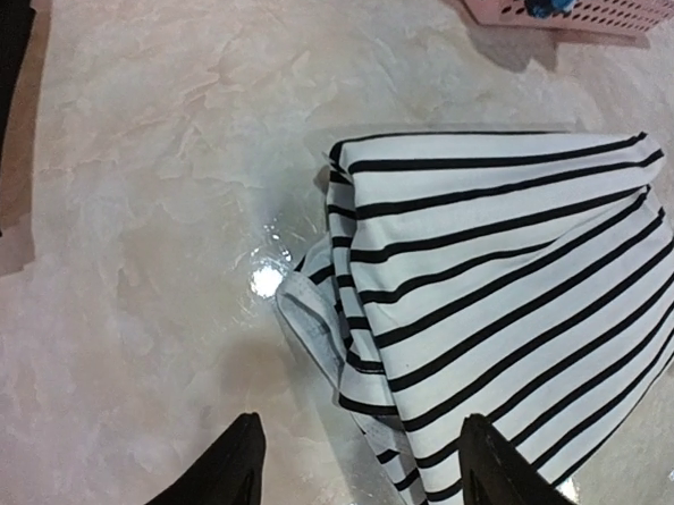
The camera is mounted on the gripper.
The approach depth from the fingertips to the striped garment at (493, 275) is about 9.5 cm.
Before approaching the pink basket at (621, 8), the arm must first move 23.9 cm to the right and 16.9 cm up.
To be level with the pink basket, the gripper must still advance 26.0 cm.
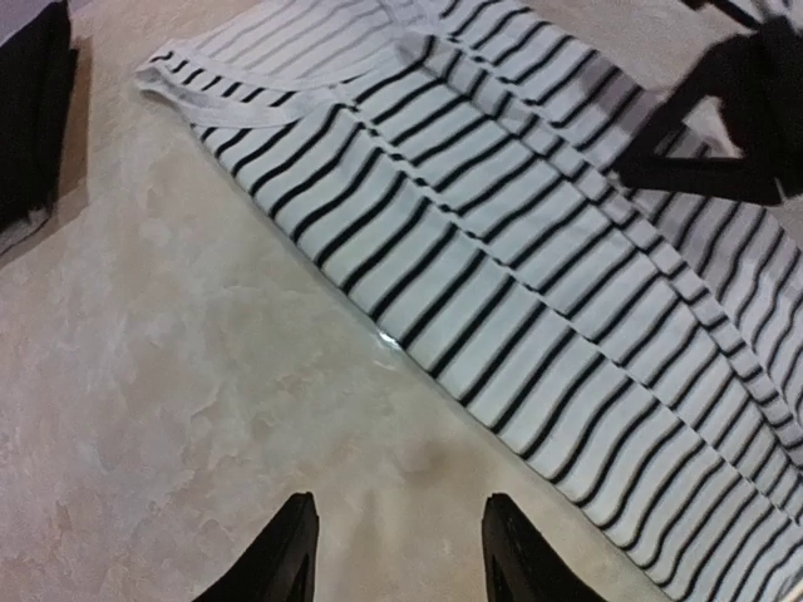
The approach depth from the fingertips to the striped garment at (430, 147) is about 17.0 cm.
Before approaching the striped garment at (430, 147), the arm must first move 1.7 cm to the right and 6.6 cm up.
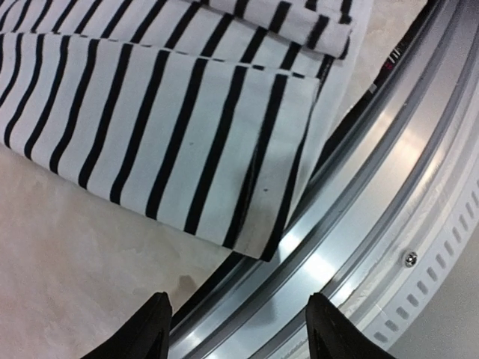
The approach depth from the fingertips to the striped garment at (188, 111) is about 5.2 cm.
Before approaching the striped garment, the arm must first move 2.3 cm to the left and 6.6 cm up.
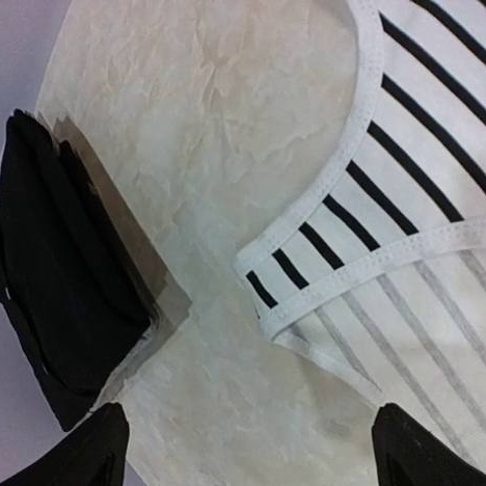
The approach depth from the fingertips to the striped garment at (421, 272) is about 5.6 cm.
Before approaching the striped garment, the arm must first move 7.1 cm to the right and 1.9 cm up.
